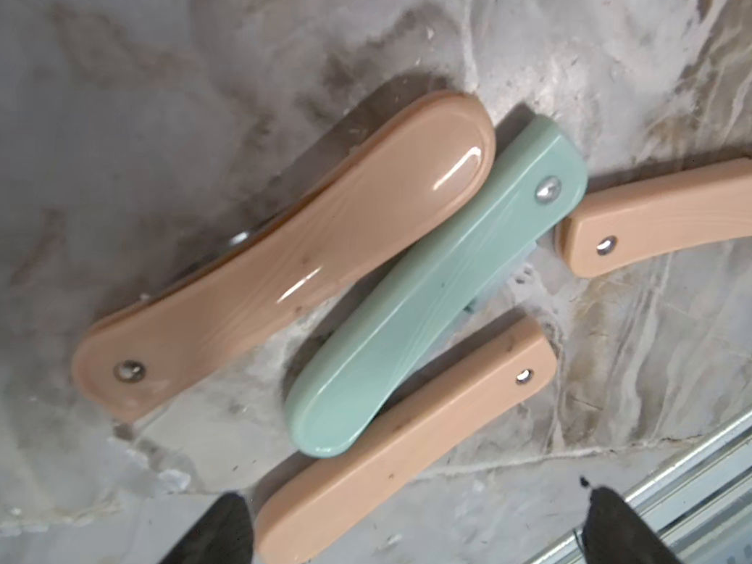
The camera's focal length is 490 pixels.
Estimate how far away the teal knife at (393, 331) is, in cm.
11.2
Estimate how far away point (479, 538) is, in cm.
18.2
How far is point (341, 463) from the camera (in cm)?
13.2
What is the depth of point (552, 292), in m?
0.14
